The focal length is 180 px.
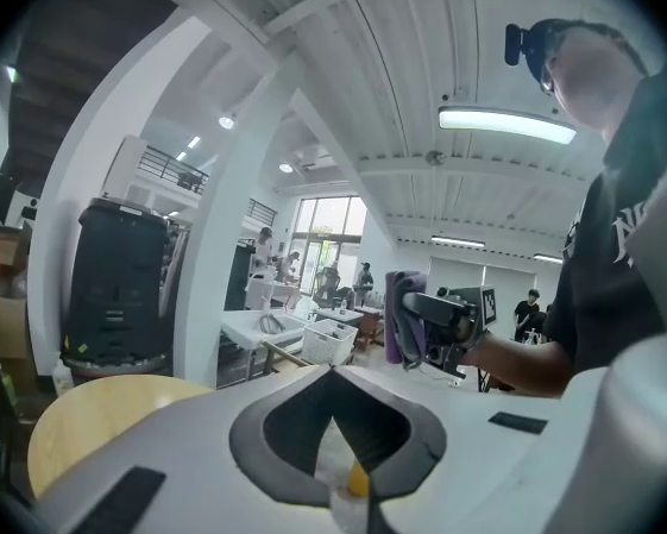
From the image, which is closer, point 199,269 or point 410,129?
point 199,269

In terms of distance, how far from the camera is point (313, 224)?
213.36 inches

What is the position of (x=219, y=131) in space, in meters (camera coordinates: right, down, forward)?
(-3.160, -3.805, 3.868)

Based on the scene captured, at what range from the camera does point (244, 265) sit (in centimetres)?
136.5

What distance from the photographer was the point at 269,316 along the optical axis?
1.32m

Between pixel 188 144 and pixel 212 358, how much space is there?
6391 mm

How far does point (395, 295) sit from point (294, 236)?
5.69m

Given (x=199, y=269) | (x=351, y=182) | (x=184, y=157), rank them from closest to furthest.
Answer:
(x=199, y=269) → (x=351, y=182) → (x=184, y=157)

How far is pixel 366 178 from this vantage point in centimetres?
247.3

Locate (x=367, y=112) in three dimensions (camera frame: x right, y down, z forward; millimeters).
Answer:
(336, -1546, 1471)

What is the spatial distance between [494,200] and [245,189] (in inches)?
126.90

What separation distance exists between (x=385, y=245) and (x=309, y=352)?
4183 millimetres

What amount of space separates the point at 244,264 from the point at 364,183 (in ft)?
6.54

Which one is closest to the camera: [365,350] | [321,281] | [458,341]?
[458,341]

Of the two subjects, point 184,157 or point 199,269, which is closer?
point 199,269

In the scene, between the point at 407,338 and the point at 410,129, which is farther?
the point at 410,129

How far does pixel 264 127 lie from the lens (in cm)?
95.5

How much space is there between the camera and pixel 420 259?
4356 mm

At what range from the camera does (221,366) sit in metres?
1.13

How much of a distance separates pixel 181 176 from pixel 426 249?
295.08 inches

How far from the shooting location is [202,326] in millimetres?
804

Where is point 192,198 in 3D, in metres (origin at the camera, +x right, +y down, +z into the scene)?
(-4.342, -2.167, 4.552)

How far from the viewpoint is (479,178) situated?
72.94 inches
